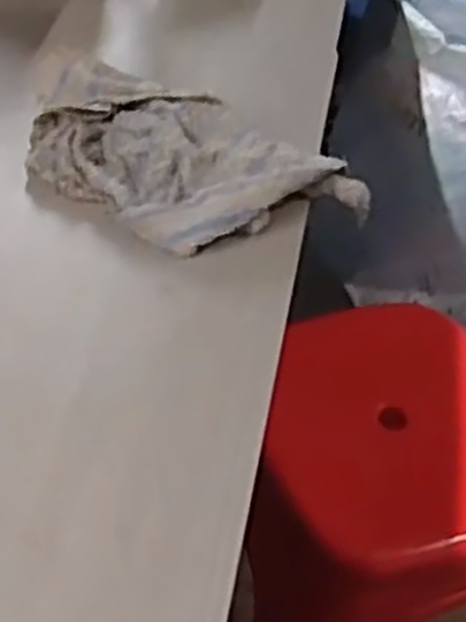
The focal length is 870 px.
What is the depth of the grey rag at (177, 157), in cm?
61.1
